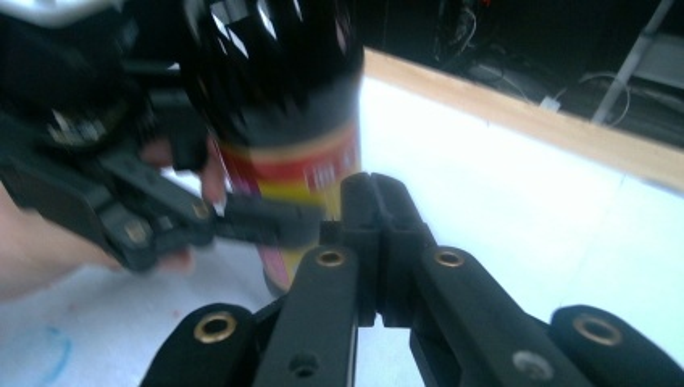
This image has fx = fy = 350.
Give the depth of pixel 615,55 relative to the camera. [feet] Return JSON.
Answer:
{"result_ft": 4.2}
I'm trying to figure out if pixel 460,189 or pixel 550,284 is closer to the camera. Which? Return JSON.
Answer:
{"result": "pixel 550,284"}
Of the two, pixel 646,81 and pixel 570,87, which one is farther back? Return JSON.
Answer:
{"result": "pixel 570,87"}
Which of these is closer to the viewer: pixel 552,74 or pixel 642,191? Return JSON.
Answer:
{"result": "pixel 642,191"}
